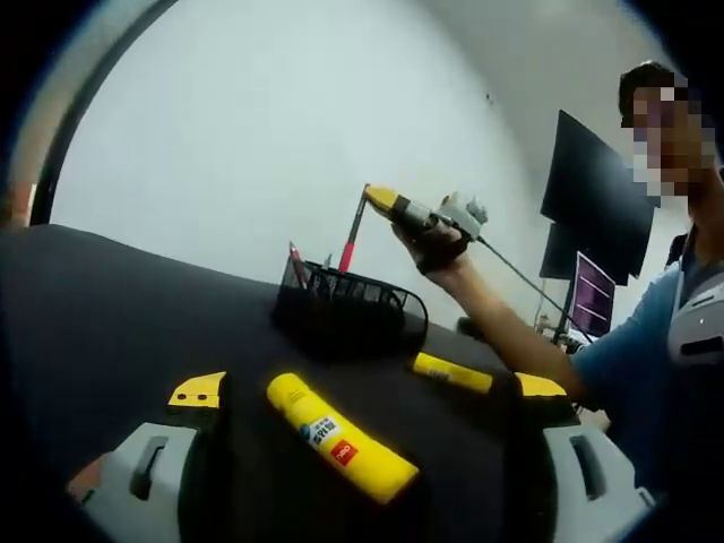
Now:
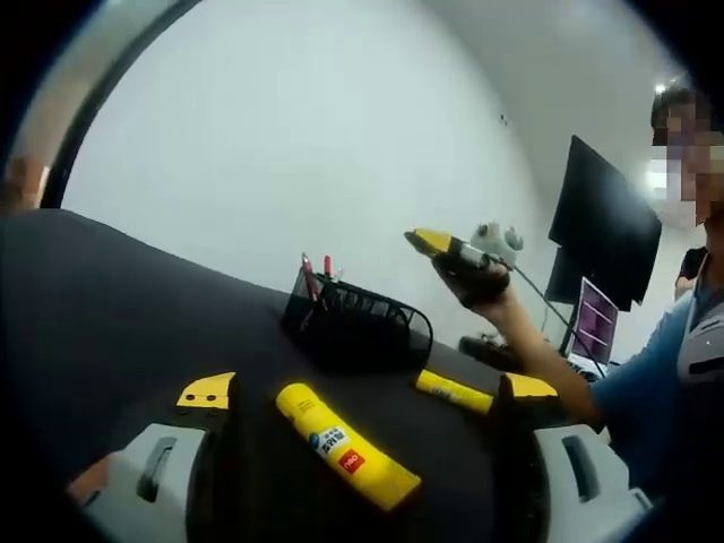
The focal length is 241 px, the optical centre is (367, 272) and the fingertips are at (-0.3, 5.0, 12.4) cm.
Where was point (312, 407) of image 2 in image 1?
[302, 397]
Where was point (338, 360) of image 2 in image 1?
[331, 347]
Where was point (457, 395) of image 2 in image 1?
[455, 376]
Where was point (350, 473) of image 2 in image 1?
[343, 464]
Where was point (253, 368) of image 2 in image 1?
[245, 361]
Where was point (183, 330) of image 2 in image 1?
[177, 329]
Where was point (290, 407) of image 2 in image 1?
[280, 399]
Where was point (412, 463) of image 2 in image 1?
[408, 451]
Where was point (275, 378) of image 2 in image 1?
[267, 370]
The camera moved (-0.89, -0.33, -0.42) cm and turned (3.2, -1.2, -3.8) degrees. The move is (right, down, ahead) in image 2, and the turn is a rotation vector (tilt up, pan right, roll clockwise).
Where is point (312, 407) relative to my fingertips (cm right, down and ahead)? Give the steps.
In image 1: (302, 397)
Lens distortion: too large to triangulate
Depth: about 13.7 cm
Right of the camera: about -3.6 cm
Down from the camera: about 8.9 cm
From the fingertips = (right, down, depth) - fingertips = (-3.6, 8.9, 13.7) - (-0.3, 5.0, 12.4) = (-3.3, 3.9, 1.3) cm
Between the fingers? no
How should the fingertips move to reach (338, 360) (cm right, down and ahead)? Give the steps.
In image 1: (331, 347)
Lens distortion: small
With the camera's turn undone = (331, 347) rotated by (-3.2, 1.2, 3.8) degrees = (330, 359)
Shift in x = 330 - 338 = -8 px, too small to triangulate
Depth: about 31.0 cm
Right of the camera: about -3.9 cm
Down from the camera: about 11.9 cm
From the fingertips = (right, down, depth) - fingertips = (-3.9, 11.9, 31.0) - (-0.3, 5.0, 12.4) = (-3.6, 6.9, 18.6) cm
Between the fingers? no
